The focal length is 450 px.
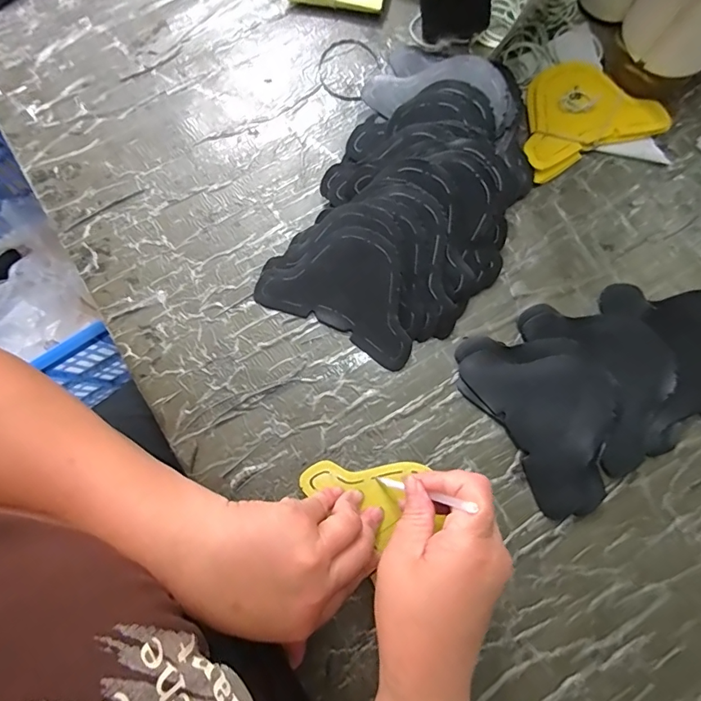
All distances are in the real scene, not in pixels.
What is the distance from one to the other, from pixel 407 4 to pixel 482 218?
0.789 feet

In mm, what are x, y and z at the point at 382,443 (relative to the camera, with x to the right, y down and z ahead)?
(25, 72, 351)

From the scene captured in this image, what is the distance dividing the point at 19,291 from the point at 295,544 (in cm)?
77.3

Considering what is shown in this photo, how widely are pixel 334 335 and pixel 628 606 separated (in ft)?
0.974

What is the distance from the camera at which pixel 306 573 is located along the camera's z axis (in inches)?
10.22

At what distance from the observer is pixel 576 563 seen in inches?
13.23

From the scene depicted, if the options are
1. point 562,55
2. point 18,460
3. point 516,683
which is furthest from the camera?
point 562,55

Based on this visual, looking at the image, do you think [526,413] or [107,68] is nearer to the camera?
[526,413]

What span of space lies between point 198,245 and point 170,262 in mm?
27

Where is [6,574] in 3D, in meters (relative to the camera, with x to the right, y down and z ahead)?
(-0.146, 0.095, 0.190)

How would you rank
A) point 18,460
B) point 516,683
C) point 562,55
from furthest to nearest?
point 562,55
point 516,683
point 18,460

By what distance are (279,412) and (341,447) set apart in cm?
5.6

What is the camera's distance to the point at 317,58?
410 millimetres

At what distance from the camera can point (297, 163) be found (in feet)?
1.291

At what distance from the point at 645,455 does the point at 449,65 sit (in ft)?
1.143

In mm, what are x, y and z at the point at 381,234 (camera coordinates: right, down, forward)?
(25, -92, 353)

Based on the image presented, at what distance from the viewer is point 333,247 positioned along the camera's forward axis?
35.9cm

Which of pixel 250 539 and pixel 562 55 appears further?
pixel 562 55

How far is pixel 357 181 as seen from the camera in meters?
0.362

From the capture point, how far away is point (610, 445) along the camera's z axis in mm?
344

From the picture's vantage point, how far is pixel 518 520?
342mm

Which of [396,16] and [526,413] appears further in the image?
[396,16]

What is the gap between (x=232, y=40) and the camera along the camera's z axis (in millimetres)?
411
